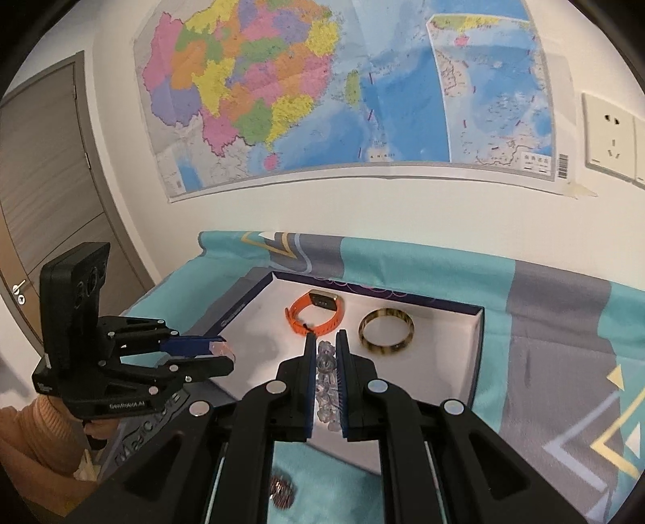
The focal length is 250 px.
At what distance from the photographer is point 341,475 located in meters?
0.154

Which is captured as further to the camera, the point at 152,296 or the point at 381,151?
the point at 152,296

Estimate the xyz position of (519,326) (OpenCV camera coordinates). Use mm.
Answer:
(223, 54, 213)

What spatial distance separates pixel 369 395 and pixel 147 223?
1254 mm

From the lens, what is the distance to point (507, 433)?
0.446 feet

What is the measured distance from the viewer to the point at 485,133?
0.193 meters

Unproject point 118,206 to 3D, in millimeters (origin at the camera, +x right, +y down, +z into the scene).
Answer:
(-1172, -411, 1002)

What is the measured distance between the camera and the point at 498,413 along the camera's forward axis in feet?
0.508

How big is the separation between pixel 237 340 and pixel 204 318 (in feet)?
0.312

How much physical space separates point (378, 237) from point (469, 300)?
0.528 ft

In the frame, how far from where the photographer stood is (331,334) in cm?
28.3

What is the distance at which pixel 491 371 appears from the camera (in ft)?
0.622

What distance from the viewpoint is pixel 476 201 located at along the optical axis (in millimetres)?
246

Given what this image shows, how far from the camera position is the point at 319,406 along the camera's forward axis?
0.117 m

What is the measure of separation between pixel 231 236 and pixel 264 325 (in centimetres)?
28.8

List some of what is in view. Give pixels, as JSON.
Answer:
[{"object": "clear bead bracelet", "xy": [326, 378]}]

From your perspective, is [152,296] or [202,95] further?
[152,296]

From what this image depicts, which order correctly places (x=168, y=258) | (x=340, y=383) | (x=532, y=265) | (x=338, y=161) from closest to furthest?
(x=340, y=383)
(x=532, y=265)
(x=338, y=161)
(x=168, y=258)
